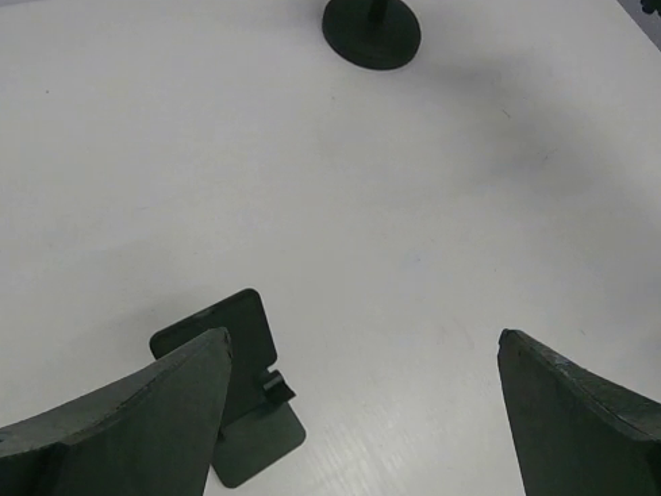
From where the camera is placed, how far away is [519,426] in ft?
0.407

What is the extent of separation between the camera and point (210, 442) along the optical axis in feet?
0.437

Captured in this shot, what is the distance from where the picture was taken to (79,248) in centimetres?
43.9

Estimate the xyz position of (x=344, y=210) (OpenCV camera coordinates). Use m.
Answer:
(0.013, -0.035, 0.498)

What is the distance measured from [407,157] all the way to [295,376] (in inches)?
9.82

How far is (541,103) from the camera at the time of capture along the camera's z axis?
60.7 cm

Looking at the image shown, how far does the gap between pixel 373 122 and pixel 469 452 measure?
331mm

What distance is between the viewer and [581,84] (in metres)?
0.635

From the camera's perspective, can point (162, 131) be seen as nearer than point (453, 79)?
Yes

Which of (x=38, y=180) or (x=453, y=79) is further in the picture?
(x=453, y=79)

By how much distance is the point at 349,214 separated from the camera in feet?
1.628

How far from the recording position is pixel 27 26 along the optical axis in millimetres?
528

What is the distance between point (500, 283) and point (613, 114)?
0.295m

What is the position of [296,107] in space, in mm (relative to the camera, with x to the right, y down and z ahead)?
(-33, -139, 541)

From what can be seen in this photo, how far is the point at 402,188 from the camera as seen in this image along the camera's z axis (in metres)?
0.520

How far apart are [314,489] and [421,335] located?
15.4 centimetres

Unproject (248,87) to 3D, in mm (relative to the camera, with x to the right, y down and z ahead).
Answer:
(-81, -159, 542)

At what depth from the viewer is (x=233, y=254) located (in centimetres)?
45.9

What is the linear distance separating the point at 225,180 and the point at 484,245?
25.1 cm

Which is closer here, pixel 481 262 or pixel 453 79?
pixel 481 262

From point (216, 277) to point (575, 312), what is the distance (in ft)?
1.096

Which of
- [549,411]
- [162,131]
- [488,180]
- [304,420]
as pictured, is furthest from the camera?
[488,180]

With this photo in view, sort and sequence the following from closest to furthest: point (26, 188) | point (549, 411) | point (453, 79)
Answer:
1. point (549, 411)
2. point (26, 188)
3. point (453, 79)
